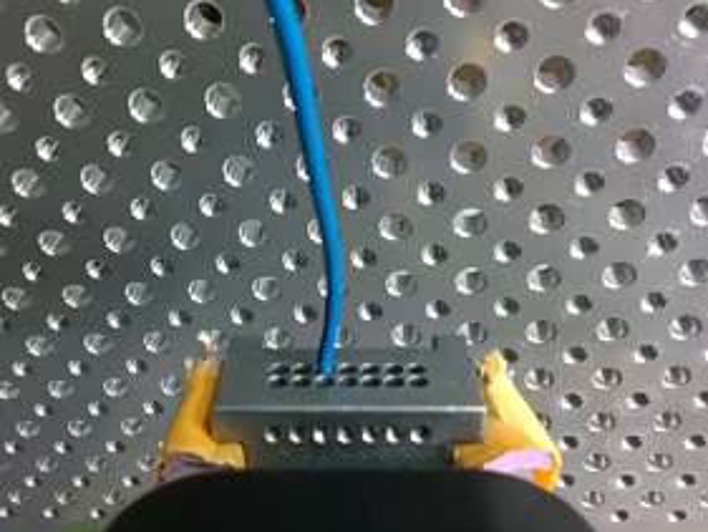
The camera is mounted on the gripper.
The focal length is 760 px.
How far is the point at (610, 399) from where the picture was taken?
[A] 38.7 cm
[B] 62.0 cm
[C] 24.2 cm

C

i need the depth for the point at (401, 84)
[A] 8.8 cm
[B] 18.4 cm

B

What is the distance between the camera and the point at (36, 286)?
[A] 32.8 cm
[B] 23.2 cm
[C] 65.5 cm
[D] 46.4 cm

B

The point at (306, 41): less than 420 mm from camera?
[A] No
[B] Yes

B

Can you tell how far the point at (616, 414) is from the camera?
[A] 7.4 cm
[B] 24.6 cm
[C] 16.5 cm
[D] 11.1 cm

B

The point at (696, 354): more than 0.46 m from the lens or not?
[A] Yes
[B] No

B

